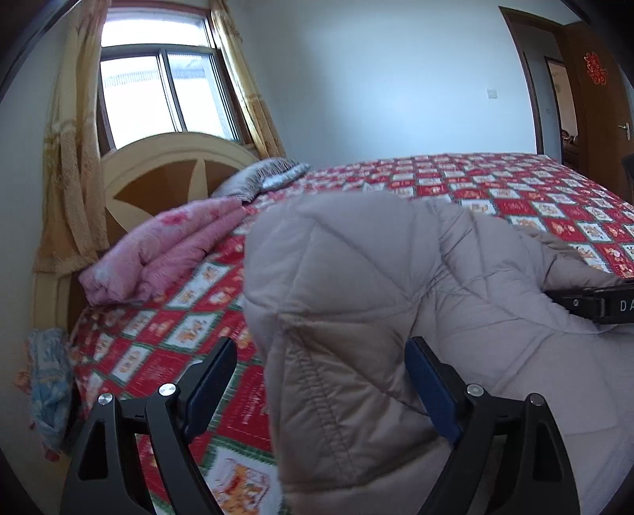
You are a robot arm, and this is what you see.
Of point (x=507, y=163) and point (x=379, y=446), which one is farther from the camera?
Point (x=507, y=163)
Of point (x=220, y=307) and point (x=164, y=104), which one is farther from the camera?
Point (x=164, y=104)
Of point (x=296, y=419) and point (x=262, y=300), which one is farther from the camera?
Point (x=262, y=300)
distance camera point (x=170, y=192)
~102.5 cm
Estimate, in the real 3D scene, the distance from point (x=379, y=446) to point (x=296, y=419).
~3.6 cm
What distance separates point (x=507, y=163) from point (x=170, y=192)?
~161.8 cm
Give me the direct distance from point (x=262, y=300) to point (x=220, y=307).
~29.7 cm
